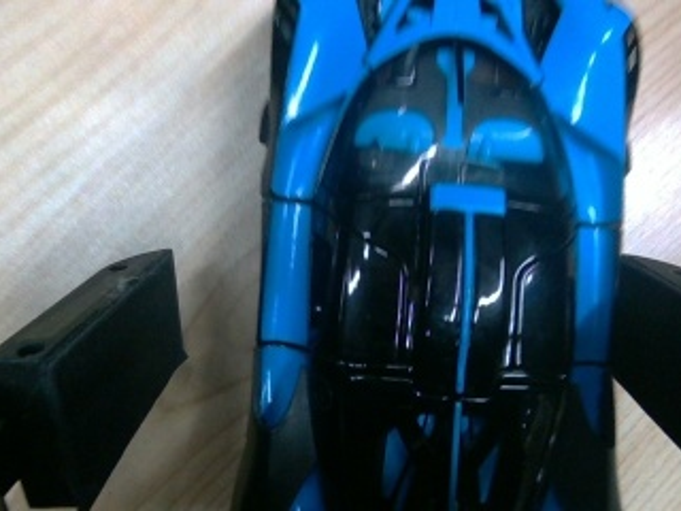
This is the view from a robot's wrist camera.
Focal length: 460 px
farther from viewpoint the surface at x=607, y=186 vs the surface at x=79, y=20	The surface at x=79, y=20.
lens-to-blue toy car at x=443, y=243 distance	70 mm.
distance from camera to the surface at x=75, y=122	116 mm.
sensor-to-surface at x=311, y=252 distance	75 mm.
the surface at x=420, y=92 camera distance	75 mm.
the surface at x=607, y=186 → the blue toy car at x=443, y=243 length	32 mm.
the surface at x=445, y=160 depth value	73 mm.
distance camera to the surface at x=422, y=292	70 mm.
